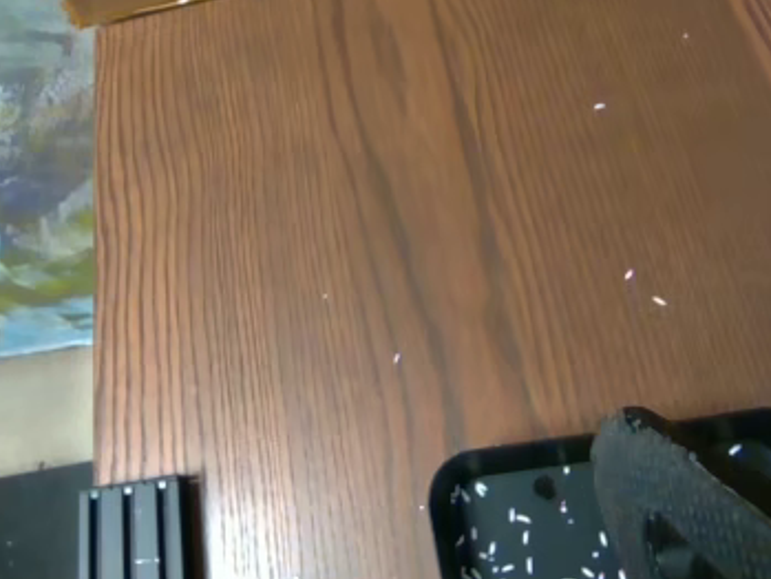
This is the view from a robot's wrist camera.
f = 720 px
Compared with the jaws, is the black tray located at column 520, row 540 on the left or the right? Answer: right
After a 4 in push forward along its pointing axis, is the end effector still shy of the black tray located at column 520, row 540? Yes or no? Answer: Yes
